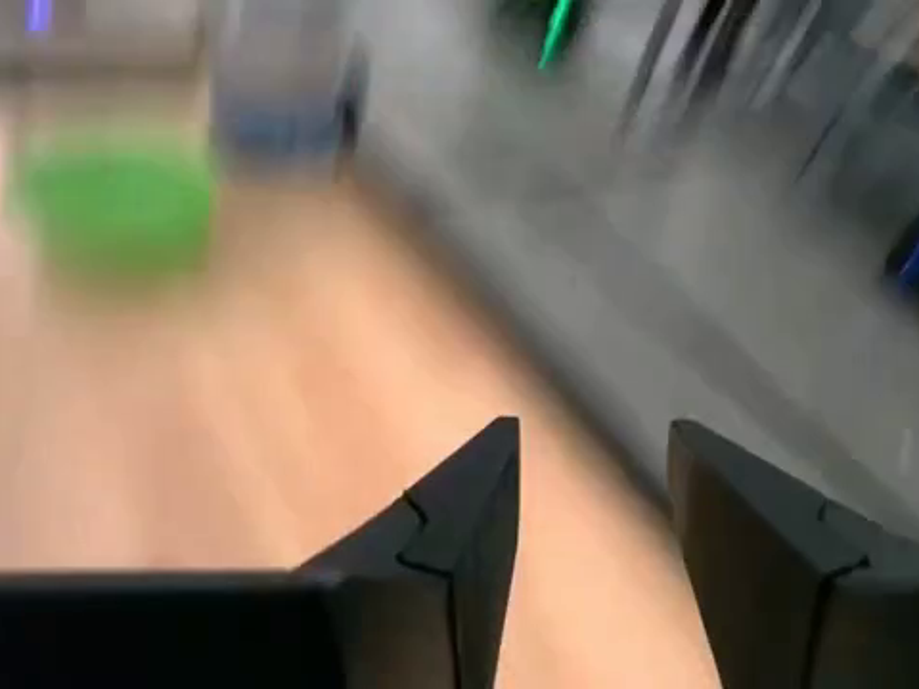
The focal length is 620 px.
Query: What left-right and up-down translation of the end effector aligns it with the green bowl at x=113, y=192, leaving depth alone? Give it in m.
Result: Left 0.278m, up 0.010m.
Query: Determine the axial distance between the fingertips and the green bowl. Give it in m.
Result: 0.294m.
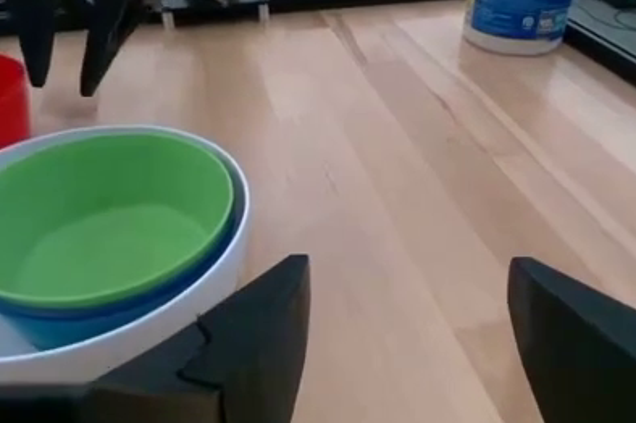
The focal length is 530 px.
Query: What left-right and up-down translation of the end effector aligns it with the blue bowl at x=54, y=328, leaving depth alone? Give it in m.
Result: Left 0.138m, down 0.070m.
Query: Determine the axial distance between the fingertips and the green bowl at x=89, y=223. Give it in m.
Result: 0.177m.
